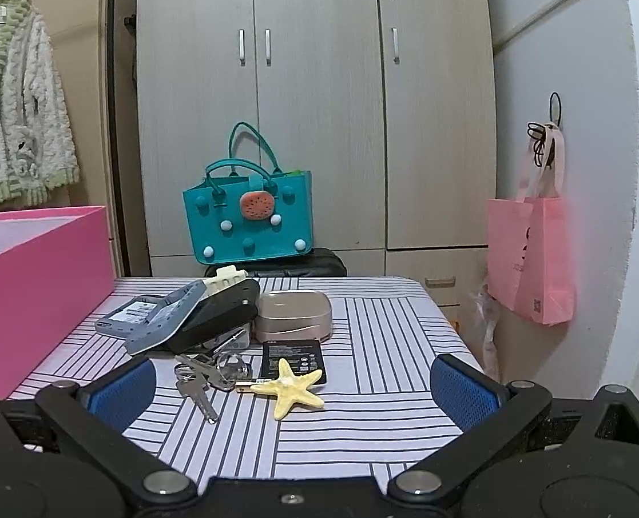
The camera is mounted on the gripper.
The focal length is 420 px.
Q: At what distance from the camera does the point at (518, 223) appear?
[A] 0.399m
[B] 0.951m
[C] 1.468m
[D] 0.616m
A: [B]
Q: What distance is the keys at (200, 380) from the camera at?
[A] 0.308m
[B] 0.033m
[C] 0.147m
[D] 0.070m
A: [A]
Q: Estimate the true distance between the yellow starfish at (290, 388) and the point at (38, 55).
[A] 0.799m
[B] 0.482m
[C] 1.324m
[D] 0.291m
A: [C]
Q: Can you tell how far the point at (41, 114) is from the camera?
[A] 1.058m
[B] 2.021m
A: [A]
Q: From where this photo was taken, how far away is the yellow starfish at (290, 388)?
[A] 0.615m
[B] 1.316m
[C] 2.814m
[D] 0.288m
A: [D]
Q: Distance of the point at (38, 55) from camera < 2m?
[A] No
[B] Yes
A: [B]
